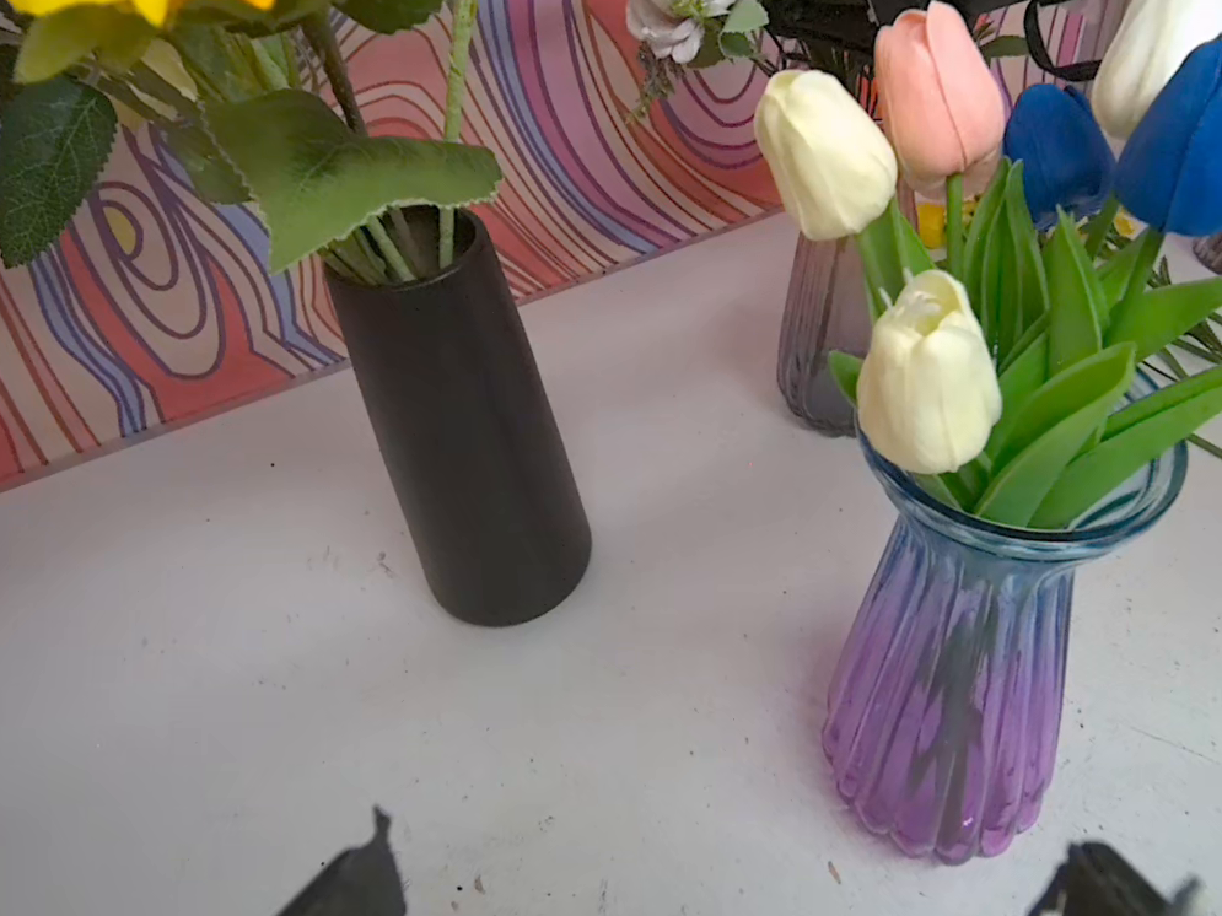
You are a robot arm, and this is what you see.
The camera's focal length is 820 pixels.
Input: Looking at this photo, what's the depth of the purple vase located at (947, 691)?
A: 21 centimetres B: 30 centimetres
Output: B: 30 centimetres
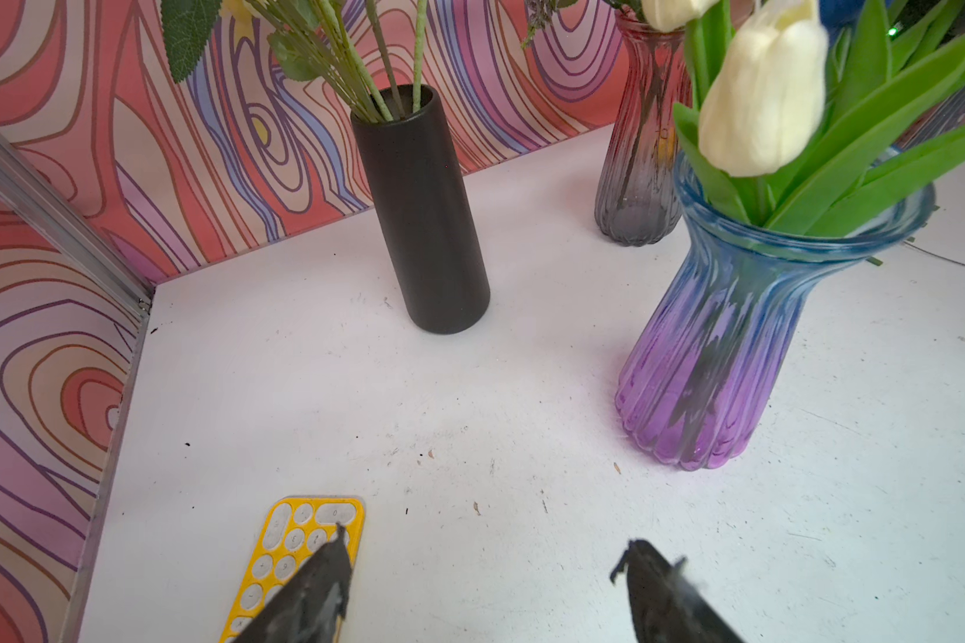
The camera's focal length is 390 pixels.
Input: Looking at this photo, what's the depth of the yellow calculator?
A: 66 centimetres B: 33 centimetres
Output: B: 33 centimetres
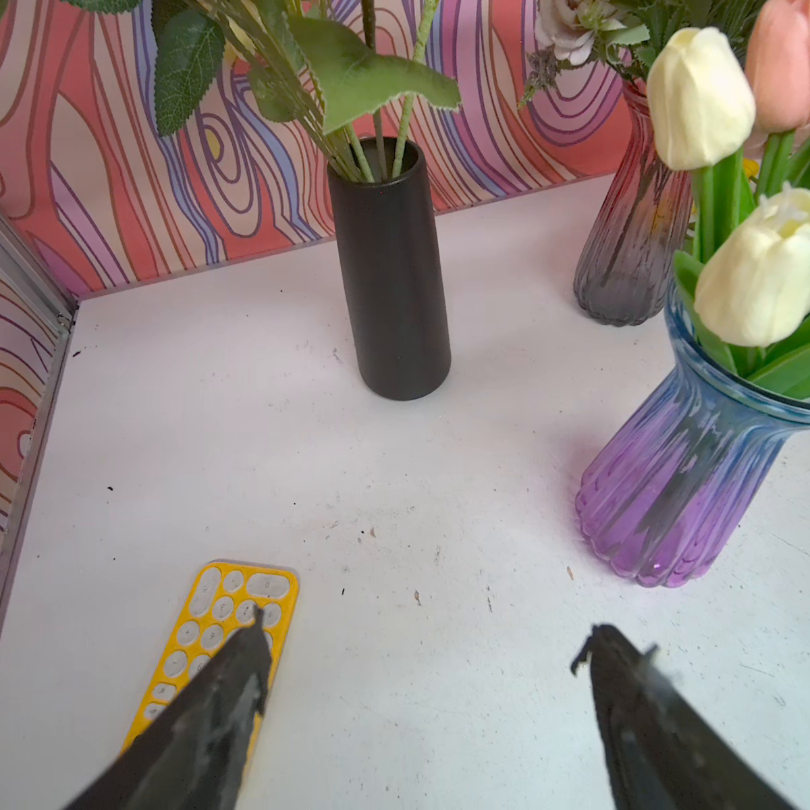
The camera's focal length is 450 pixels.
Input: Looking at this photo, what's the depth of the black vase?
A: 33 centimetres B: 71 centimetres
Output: A: 33 centimetres
